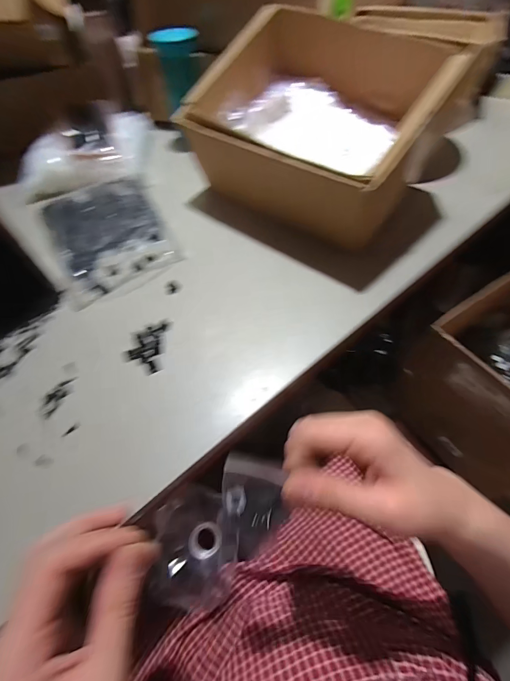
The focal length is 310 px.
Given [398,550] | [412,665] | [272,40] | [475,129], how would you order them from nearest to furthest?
[412,665] → [398,550] → [272,40] → [475,129]

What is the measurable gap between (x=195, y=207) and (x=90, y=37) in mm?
381

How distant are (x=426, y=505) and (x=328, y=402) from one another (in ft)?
1.413

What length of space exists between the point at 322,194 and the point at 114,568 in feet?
1.585

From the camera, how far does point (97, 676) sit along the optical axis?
0.162 meters

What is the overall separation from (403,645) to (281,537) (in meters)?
0.191

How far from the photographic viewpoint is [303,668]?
0.285 meters

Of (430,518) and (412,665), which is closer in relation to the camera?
(430,518)

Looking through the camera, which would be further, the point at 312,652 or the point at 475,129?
the point at 475,129

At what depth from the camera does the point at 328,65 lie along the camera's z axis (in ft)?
1.572

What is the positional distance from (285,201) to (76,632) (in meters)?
0.514

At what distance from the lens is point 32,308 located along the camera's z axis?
1.619 feet

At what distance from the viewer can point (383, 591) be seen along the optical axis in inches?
14.08

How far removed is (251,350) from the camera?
0.471m

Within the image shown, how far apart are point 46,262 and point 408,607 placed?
0.618 metres

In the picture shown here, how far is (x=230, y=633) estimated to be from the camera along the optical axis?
1.183ft

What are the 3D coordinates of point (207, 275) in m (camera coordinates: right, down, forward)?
(-0.069, -0.094, 0.446)

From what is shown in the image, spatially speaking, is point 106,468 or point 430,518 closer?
point 430,518

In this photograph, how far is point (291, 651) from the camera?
0.996 feet

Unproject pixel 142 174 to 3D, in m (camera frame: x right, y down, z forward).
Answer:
(-0.207, -0.308, 0.567)

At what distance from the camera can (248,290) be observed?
0.465 meters

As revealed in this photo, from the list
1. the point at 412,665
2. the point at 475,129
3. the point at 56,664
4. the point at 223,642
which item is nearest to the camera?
the point at 56,664

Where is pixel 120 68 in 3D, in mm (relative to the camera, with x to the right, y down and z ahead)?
(-272, -548, 619)
